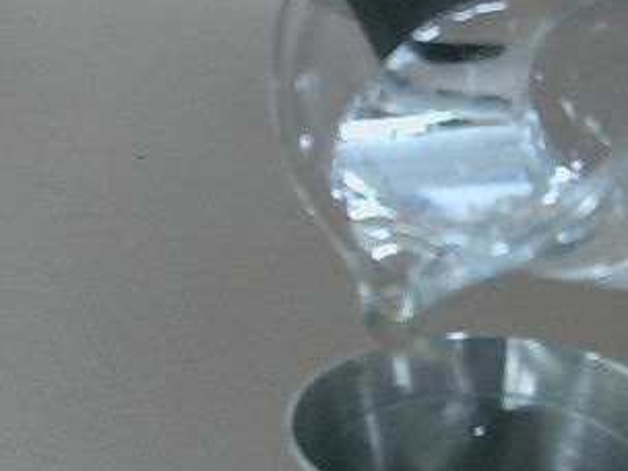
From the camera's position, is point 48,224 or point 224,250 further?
point 48,224

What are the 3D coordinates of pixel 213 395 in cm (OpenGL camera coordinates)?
(-3.6, -5.8, -35.2)

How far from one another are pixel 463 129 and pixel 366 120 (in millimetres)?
13

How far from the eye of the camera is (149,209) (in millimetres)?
437

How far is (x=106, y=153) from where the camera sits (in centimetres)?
47.5

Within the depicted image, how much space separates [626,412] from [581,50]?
44 mm

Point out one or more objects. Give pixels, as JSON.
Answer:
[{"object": "tilted glass beaker", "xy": [511, 63]}]

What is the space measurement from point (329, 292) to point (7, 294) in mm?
134

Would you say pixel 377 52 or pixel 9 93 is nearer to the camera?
pixel 377 52

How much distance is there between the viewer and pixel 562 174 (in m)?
0.110

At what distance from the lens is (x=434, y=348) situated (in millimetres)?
130

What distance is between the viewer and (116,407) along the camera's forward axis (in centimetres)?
35.4

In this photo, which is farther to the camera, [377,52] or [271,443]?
[271,443]

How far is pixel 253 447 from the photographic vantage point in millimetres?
333

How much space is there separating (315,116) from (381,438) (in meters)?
0.043

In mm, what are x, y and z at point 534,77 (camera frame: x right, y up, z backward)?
(27, 19, -116)

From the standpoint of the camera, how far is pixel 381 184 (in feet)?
0.390

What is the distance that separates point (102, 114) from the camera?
0.502m
